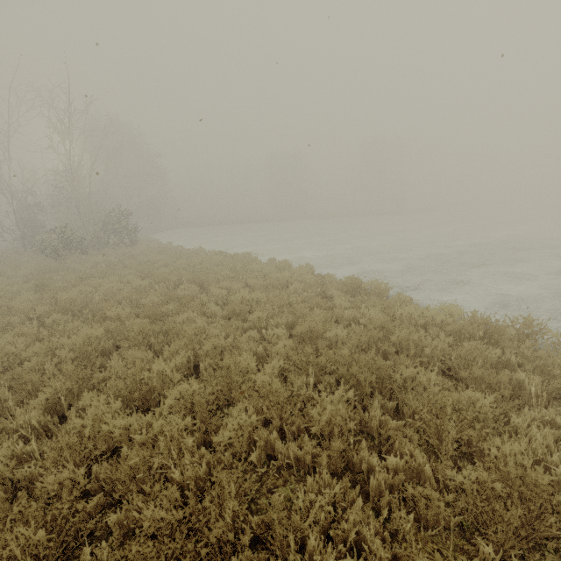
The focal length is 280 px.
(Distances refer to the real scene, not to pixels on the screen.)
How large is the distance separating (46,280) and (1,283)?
145 inches

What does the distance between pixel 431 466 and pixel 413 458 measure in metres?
0.26

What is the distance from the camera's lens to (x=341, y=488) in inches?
109

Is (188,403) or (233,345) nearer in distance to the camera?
(188,403)

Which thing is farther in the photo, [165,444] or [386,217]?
[386,217]

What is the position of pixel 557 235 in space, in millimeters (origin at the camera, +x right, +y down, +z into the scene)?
(19010, -3103, 19281)

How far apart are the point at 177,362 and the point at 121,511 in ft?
7.64

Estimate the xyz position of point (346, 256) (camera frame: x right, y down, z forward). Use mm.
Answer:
(3897, -1419, 16516)

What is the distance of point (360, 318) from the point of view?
263 inches

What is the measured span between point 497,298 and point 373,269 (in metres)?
5.00

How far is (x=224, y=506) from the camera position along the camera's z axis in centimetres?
261

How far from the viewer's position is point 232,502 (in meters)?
2.57

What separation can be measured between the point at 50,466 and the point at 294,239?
26.6m

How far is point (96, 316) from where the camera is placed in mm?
7289

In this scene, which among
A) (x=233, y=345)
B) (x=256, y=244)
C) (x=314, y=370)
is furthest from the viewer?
(x=256, y=244)

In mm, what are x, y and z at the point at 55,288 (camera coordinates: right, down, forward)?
(-7765, 288, 9688)

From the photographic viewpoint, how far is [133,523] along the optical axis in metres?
2.78

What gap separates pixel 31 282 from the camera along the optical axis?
1163 centimetres

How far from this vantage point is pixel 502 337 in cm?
530

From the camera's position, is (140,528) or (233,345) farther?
(233,345)

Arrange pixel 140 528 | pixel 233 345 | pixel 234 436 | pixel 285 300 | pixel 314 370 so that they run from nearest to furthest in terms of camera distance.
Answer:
pixel 140 528 < pixel 234 436 < pixel 314 370 < pixel 233 345 < pixel 285 300

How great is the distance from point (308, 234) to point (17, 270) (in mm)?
25421

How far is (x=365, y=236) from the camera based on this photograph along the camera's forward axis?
2678 centimetres
